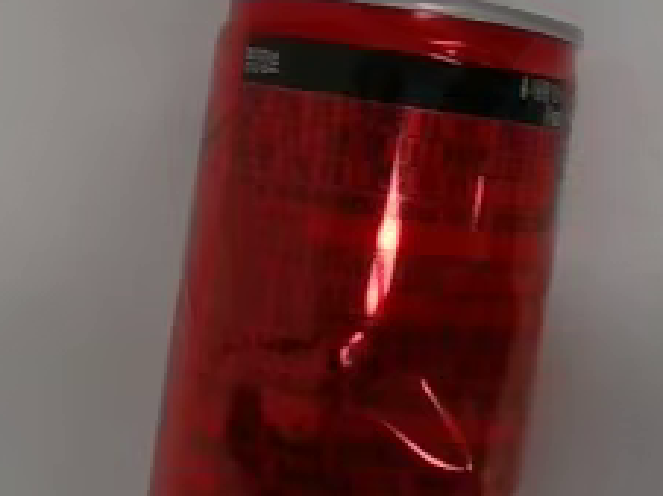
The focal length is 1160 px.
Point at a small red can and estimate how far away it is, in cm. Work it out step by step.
Position in the image: (359, 321)
Edges: (172, 360), (526, 414)
Size in pixels = sqrt((526 - 172)^2 + (414 - 360)^2) = 358 px
Physical size ≈ 4.9 cm
Distance from the camera = focal length * physical size / size in pixels = 1160 * 4.9 / 358 = 15.9 cm
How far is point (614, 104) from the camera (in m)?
0.181
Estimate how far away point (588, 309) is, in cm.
18.0
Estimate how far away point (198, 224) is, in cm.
16.1
